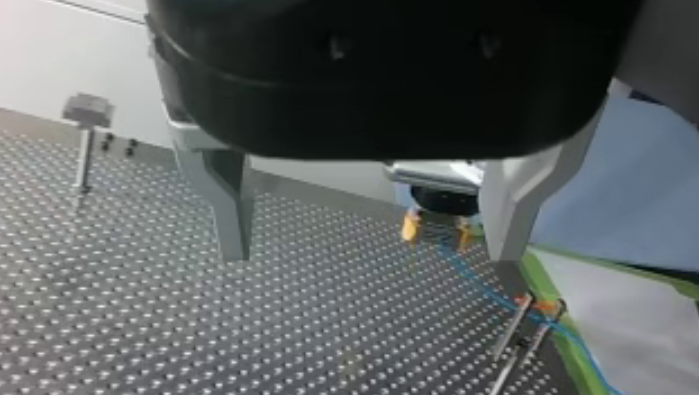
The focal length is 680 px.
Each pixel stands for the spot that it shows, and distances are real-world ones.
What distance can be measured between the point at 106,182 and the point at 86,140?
7.3 cm

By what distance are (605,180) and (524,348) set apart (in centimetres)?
74.9

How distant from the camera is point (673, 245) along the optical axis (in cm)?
110.9

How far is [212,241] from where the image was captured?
738 millimetres

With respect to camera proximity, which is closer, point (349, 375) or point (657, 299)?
point (349, 375)

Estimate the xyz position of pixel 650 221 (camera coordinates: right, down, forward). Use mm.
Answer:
(490, 39, 1138)

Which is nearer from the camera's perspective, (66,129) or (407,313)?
(407,313)

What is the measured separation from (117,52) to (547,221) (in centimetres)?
83.2

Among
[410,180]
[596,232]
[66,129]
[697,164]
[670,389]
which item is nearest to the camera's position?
[410,180]

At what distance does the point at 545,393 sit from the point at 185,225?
41.6cm

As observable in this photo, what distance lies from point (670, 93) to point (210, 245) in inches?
44.75

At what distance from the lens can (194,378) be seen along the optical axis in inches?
21.73

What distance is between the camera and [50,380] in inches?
19.77

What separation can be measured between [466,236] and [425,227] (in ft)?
0.140

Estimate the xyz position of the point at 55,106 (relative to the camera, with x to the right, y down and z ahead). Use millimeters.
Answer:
(-574, -178, 1315)

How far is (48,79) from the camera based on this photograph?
4.228 ft

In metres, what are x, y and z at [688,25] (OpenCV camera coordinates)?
(0.687, -0.348, 1.429)

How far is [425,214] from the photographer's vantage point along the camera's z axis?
684mm

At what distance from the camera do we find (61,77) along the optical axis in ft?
4.232

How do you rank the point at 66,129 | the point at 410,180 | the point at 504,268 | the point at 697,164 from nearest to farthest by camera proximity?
1. the point at 410,180
2. the point at 66,129
3. the point at 504,268
4. the point at 697,164

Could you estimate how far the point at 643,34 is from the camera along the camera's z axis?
151.5 centimetres

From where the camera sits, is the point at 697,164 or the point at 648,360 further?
the point at 697,164

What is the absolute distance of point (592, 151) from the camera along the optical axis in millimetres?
1248
